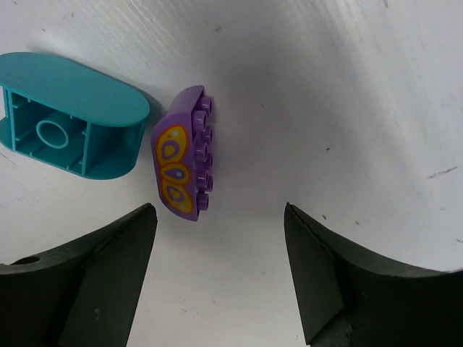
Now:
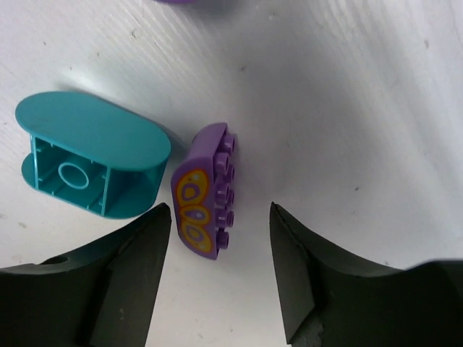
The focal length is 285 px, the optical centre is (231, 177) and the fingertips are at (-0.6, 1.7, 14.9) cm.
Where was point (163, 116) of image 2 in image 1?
[140, 80]
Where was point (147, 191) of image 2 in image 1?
[127, 154]
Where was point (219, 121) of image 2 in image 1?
[196, 84]
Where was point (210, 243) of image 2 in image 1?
[190, 204]
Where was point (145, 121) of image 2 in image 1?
[122, 84]
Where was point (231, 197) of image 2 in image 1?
[210, 160]
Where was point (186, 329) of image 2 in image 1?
[169, 304]
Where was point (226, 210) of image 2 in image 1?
[205, 170]
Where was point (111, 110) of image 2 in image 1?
[88, 73]
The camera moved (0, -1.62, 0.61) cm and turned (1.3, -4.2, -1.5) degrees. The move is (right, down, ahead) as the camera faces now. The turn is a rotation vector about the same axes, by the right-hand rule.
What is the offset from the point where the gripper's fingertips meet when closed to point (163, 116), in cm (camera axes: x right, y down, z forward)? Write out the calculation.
Same point in image 1: (140, 80)
Lens distortion: small
Corrected for the turn = (140, 80) rotated by (-1.3, 4.2, 1.5) degrees = (166, 87)
Parallax in y = 87 - 116 = -29 px
Pixels from centre = 87 - 177 = -90 px
Depth = (focal length × move down - pixels from centre × move ahead) / parallax = (285 × (-1.62) - (-90) × 0.61) / (-29) = (-461.7 - (-54.9)) / (-29) = -406.8 / (-29) = 14.0 cm
Right of the camera = (x - centre x) × depth / focal length = (163 - 231) × 14.0 / 285 = -3.3 cm
Down from the camera = (y - centre y) × depth / focal length = (116 - 177) × 14.0 / 285 = -3.0 cm
Offset = (right, down, depth) - fingertips = (-3.3, -3.0, 14.0) - (-0.6, 1.7, 14.9) = (-2.7, -4.7, -0.9) cm
Between the fingers? no
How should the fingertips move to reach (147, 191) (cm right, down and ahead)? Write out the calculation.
Same point in image 1: (127, 154)
Lens distortion: small
Corrected for the turn = (127, 154) rotated by (-1.3, 4.2, 1.5) degrees = (151, 159)
Parallax in y = 159 - 191 = -32 px
Pixels from centre = 159 - 177 = -18 px
Depth = (focal length × move down - pixels from centre × move ahead) / parallax = (285 × (-1.62) - (-18) × 0.61) / (-32) = (-461.7 - (-10.98)) / (-32) = -450.72 / (-32) = 14.1 cm
Right of the camera = (x - centre x) × depth / focal length = (147 - 231) × 14.1 / 285 = -4.2 cm
Down from the camera = (y - centre y) × depth / focal length = (191 - 177) × 14.1 / 285 = 0.7 cm
Offset = (right, down, depth) - fingertips = (-4.2, 0.7, 14.1) - (-0.6, 1.7, 14.9) = (-3.6, -1.0, -0.8) cm
Between the fingers? maybe
